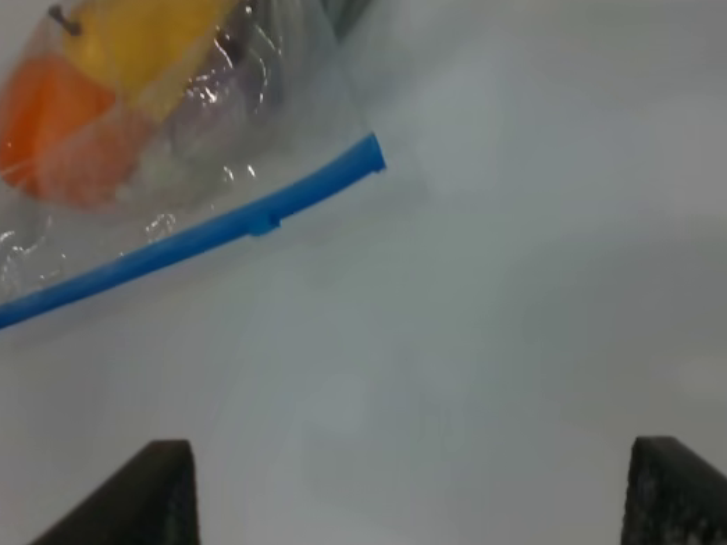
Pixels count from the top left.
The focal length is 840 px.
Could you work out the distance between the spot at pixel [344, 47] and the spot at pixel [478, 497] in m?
Approximately 0.199 meters.
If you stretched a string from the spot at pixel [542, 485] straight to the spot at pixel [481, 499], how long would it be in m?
Approximately 0.024 meters.
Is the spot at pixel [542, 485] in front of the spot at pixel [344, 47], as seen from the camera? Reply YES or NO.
YES.
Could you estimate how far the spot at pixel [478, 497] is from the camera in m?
Approximately 0.291 meters.
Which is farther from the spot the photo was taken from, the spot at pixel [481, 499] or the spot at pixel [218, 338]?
The spot at pixel [218, 338].
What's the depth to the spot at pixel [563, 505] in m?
Approximately 0.271 meters.
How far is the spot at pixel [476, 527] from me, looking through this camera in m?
Approximately 0.290 meters.
